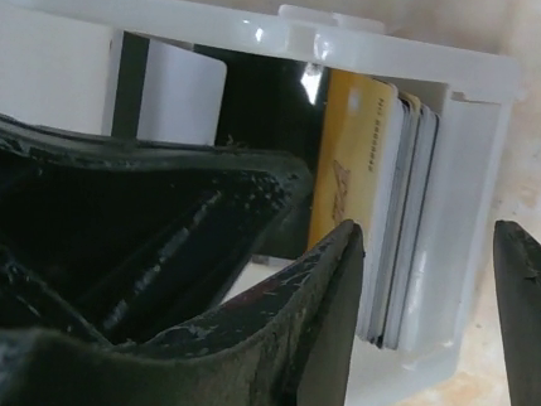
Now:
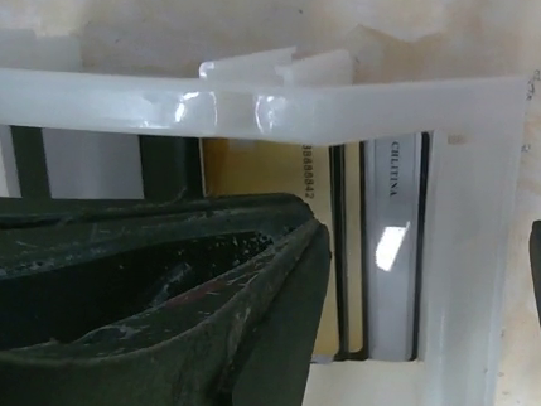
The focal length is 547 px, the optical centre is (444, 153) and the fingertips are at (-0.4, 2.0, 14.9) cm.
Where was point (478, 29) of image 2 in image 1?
[435, 23]
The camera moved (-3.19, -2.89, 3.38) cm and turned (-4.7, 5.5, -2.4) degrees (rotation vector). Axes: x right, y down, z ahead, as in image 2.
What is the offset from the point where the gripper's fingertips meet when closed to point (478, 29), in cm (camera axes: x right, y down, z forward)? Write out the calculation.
Same point in image 1: (435, 23)
Lens distortion: small
With the camera's turn undone = (435, 23) rotated by (4.7, -5.5, 2.4) degrees = (388, -28)
Parallax in x = 388 − 478 = -90 px
Pixels from centre = 388 − 444 = -56 px
Depth = (focal length × move right − pixels from centre × move ahead) / parallax = (547 × (-3.19) − (-56) × 3.38) / (-90) = (-1744.93 − (-189.28)) / (-90) = -1555.65 / (-90) = 17.3 cm
Right of the camera = (x − centre x) × depth / focal length = (478 − 444) × 17.3 / 547 = 1.1 cm
Down from the camera = (y − centre y) × depth / focal length = (29 − 153) × 17.3 / 547 = -3.9 cm
From the fingertips = (right, down, depth) − fingertips = (1.1, -3.9, 17.3) − (-0.4, 2.0, 14.9) = (1.5, -5.9, 2.4) cm
Between the fingers? no
